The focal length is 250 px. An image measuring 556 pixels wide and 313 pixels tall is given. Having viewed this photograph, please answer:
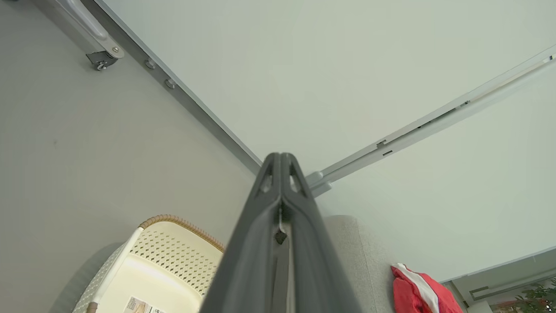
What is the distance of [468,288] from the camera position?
410.3 cm

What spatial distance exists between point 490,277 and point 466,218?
13.558ft

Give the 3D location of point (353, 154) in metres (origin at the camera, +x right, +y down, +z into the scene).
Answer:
(0.280, -0.007, 0.918)

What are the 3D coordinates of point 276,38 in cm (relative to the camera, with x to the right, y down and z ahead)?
(-0.2, -33.8, 69.5)

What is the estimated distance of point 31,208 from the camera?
413mm

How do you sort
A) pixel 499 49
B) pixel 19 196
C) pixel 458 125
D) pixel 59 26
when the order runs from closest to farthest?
pixel 19 196, pixel 59 26, pixel 499 49, pixel 458 125

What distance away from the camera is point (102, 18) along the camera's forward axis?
2.317 feet

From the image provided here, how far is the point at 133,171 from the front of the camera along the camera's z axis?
1.981ft

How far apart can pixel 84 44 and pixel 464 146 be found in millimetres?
1233

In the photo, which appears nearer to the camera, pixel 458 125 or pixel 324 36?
pixel 324 36

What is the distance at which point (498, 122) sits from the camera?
31.46 inches

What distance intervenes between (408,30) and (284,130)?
466mm

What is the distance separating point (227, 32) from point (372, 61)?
42.7 centimetres

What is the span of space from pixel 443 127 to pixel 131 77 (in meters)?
1.012

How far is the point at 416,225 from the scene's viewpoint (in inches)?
43.94

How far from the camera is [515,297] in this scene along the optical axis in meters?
3.967

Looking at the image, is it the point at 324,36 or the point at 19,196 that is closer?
the point at 19,196

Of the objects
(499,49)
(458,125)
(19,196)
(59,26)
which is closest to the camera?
(19,196)

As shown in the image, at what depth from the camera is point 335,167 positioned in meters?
0.960

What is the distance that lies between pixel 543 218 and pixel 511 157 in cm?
44.1

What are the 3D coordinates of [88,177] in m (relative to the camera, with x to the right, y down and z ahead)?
(-0.402, 0.045, 0.512)

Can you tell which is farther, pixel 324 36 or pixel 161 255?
pixel 324 36

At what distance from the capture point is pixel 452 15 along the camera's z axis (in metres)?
0.626
